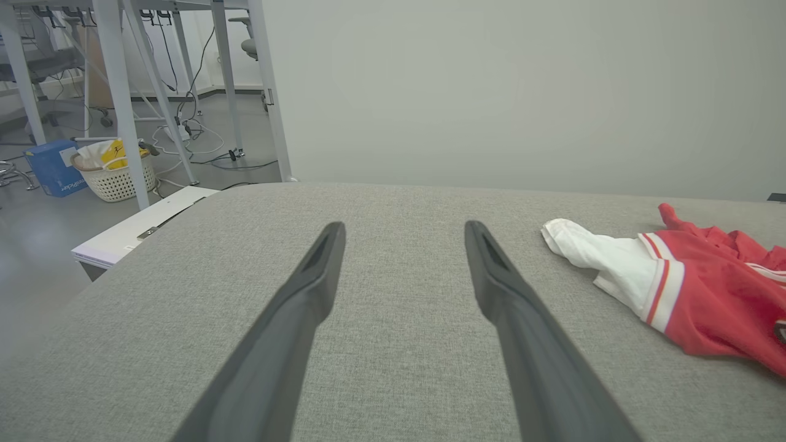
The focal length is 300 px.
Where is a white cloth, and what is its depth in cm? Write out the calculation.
Pixel: (612, 255)
Edge pixels: (557, 218), (650, 286)
Size in the image = sqrt((650 - 557)^2 + (286 - 218)^2) = 115 px
True size ≈ 10.6 cm
Distance from the camera = focal length * true size / size in the image = 300 * 10.6 / 115 = 27.7 cm
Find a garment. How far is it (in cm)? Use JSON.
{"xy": [708, 296], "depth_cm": 21.7}
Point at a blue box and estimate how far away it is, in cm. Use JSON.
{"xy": [61, 180], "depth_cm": 115.2}
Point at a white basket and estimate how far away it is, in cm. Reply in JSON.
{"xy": [110, 183], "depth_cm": 109.8}
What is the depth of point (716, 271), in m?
0.232
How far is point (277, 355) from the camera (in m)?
0.061
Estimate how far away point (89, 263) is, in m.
0.623
